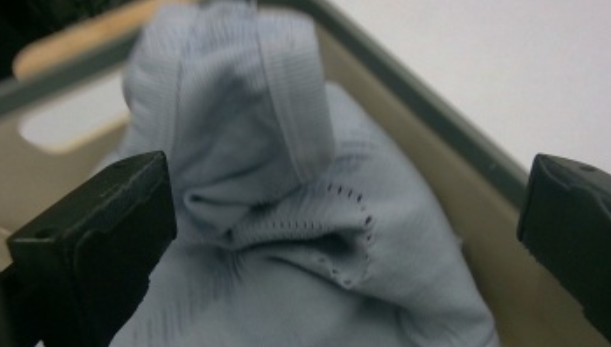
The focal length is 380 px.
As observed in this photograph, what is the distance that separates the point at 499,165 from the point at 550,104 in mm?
153

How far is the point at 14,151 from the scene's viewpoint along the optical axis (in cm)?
16.8

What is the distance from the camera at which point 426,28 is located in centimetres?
27.4

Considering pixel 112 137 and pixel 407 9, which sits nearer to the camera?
pixel 112 137

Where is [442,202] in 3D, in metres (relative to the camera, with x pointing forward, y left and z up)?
(0.148, -0.054, -0.011)

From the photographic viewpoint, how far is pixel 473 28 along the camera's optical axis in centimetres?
26.8

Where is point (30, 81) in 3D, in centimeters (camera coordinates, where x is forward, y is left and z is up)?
(15.9, 11.2, 3.7)

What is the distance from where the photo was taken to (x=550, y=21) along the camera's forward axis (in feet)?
0.867

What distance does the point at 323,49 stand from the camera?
17.4cm

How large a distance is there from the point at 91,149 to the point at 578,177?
0.195m

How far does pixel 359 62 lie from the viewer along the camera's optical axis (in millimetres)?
153

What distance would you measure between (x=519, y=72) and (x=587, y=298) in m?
0.213

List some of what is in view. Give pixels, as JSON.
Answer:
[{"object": "crumpled light blue cloth", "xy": [282, 209]}]

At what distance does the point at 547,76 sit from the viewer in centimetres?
24.0

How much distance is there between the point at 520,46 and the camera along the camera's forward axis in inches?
10.04

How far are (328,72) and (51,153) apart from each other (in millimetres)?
132

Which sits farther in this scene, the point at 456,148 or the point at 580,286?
the point at 456,148

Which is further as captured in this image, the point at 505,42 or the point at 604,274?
the point at 505,42
